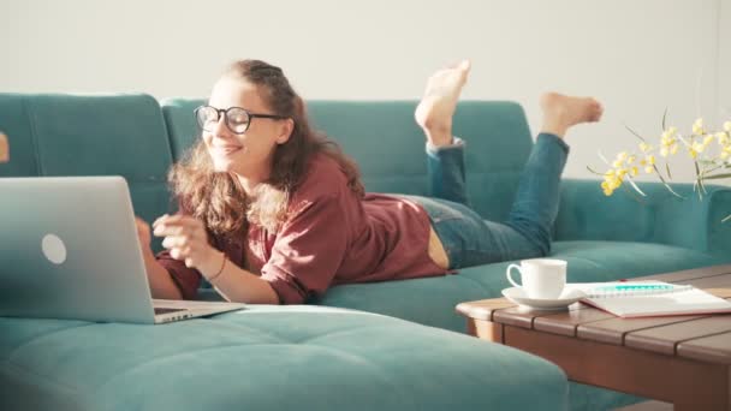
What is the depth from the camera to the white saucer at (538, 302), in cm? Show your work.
Edges: (501, 294), (583, 297)
True size across the line of sight: about 14.1 cm
Size in pixels = sqrt((583 - 501)^2 + (297 - 294)^2) = 82 px
Focal length: about 1510 px
Depth = focal length * true size / size in pixels = 1510 * 14.1 / 82 = 259.6 cm
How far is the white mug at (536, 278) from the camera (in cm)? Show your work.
Edges: (506, 277), (567, 279)
True size across the line of sight: about 10.3 cm
Size in pixels = sqrt((567 - 506)^2 + (279 - 277)^2) = 61 px
Depth = focal length * true size / size in pixels = 1510 * 10.3 / 61 = 255.0 cm
